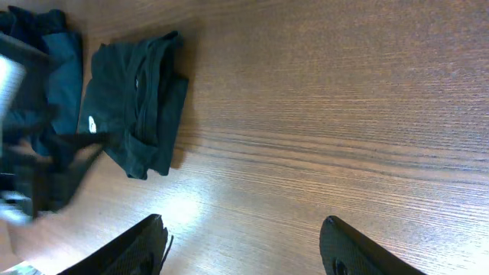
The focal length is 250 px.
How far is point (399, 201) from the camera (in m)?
0.22
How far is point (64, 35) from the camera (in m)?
0.41
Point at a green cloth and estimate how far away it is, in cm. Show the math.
Pixel: (136, 88)
Endpoints: (120, 165), (146, 40)
Span in the image = √((146 − 120)² + (165 − 40)²) = 128 px
Actual span ≈ 17.6 cm
Distance = focal length × actual span / span in the image = 250 × 17.6 / 128 = 34.4 cm
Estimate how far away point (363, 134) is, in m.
0.23
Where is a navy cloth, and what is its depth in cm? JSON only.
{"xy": [40, 30], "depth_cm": 45.8}
